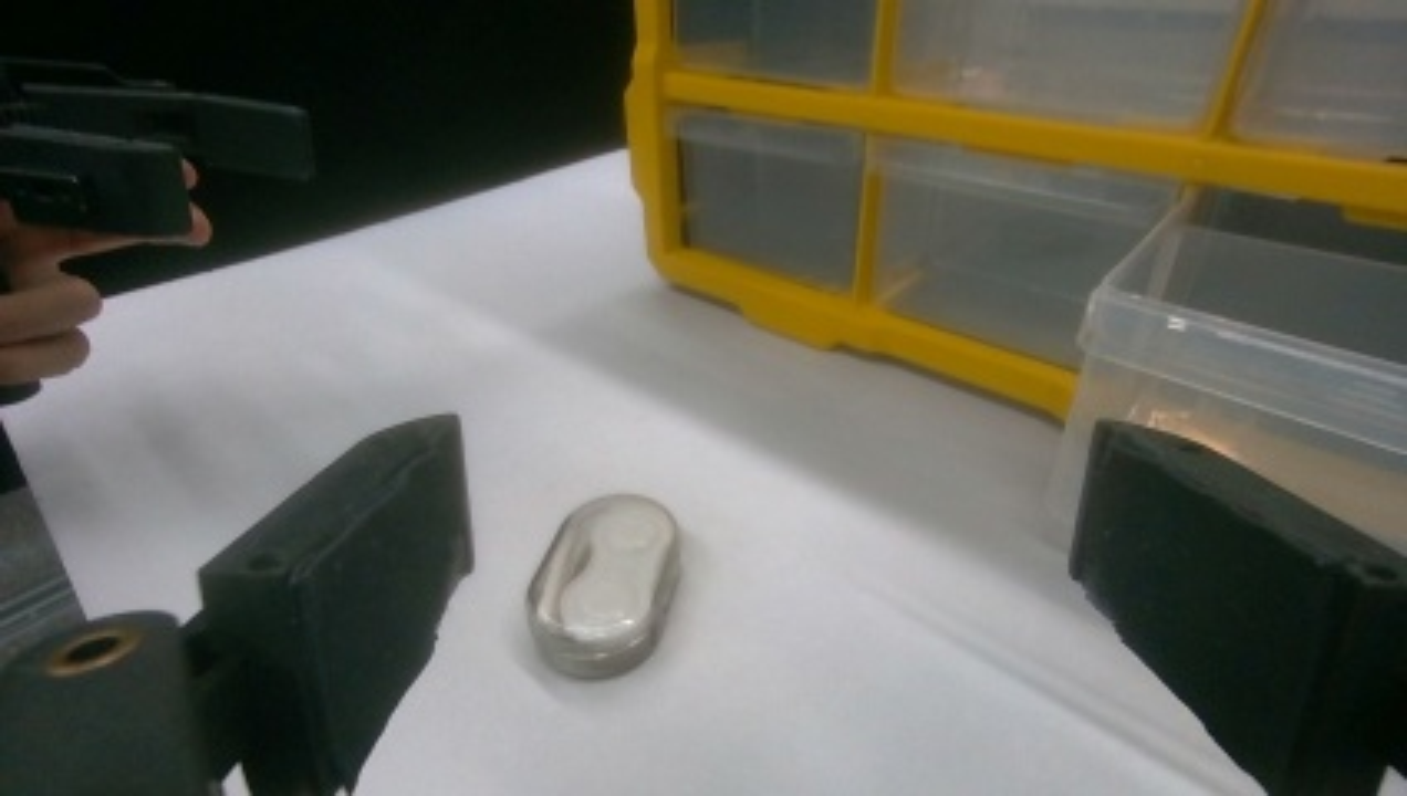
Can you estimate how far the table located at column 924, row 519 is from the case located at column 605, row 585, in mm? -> 119 millimetres
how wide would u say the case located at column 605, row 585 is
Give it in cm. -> 4.2 centimetres
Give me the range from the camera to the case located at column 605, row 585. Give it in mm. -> 217 millimetres
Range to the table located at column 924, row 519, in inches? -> 10.3 inches
